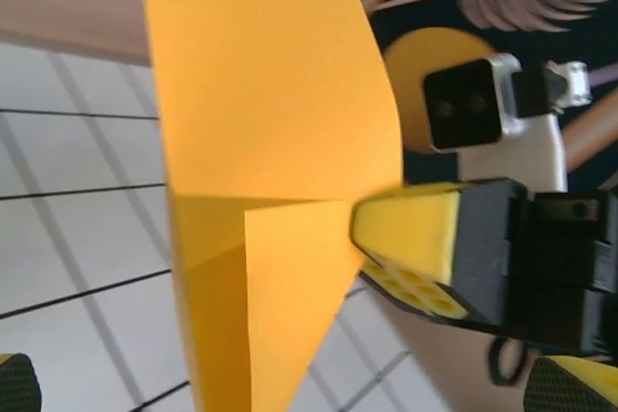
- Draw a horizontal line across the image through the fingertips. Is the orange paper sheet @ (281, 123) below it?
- No.
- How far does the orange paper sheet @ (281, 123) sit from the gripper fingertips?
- Estimated at 11.2 cm.
